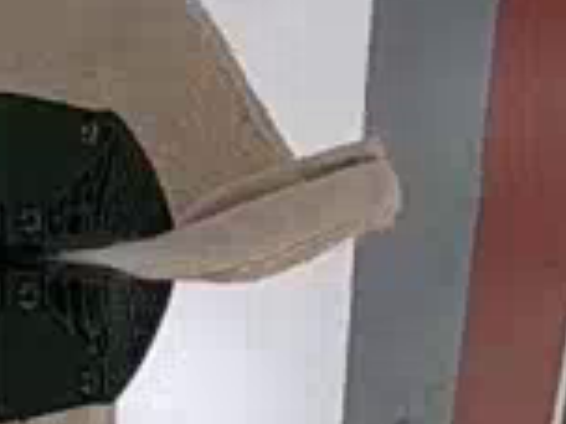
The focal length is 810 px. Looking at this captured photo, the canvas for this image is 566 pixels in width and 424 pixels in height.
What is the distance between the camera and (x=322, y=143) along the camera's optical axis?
46.2 centimetres

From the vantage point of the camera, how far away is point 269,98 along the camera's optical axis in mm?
428

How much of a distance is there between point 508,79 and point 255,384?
2050 mm

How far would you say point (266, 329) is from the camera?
469 mm

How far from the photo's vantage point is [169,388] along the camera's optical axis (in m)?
0.428

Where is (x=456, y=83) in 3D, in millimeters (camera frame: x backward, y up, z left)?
(-2128, 343, -464)

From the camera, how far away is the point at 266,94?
1.391ft

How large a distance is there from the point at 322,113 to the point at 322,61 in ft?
0.094

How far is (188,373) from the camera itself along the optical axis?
1.428 ft

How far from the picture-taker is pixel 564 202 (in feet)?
9.320

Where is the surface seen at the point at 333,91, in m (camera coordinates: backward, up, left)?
(-0.459, 0.067, -0.030)

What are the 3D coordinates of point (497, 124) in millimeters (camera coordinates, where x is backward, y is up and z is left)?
(-2362, 263, -642)

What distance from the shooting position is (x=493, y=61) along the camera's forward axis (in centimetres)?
224.5

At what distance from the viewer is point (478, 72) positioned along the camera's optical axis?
2200mm
